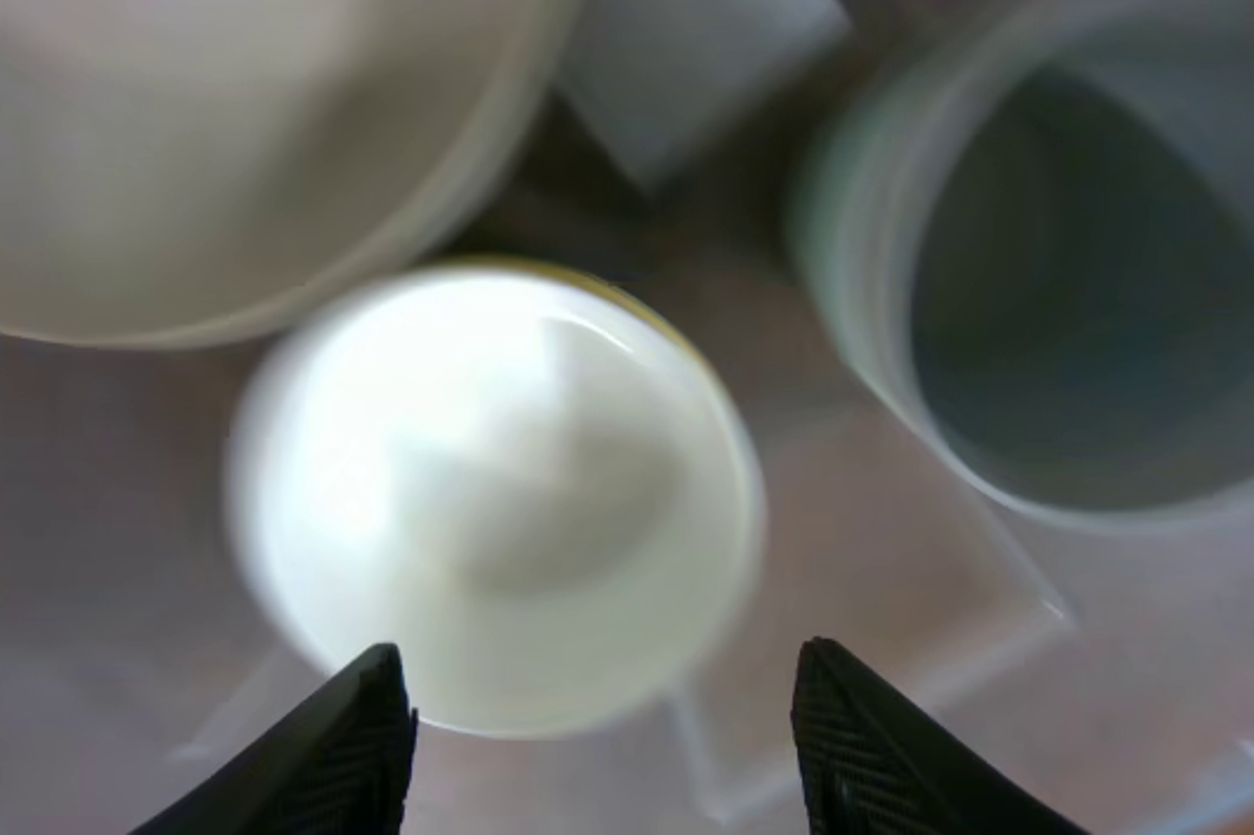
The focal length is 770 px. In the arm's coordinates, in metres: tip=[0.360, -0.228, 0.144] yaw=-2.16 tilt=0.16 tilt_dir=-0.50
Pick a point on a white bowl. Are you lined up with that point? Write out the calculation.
White bowl: pixel (500, 500)
Spot straight below the gripper: (614, 409)
Error right in the image: about -0.032 m
Error up in the image: about -0.028 m
Image right, in the arm's axes = (cos(yaw), sin(yaw)) = (cos(-2.16), sin(-2.16)) = (-0.556, -0.831)
Image up, in the arm's axes = (-sin(yaw), cos(yaw)) = (0.831, -0.556)
Move = error right * image right + error up * image up = -0.032 * (-0.556, -0.831) + (-0.028) * (0.831, -0.556) = (-0.005, 0.042) m
Target = tip + move = (0.360, -0.228) + (-0.005, 0.042) = (0.355, -0.186) m
Distance to move = sqrt((-0.005)^2 + 0.042^2) = 0.042 m
Lined up (within 0.02 m)? 0.042 >= 0.02, so no
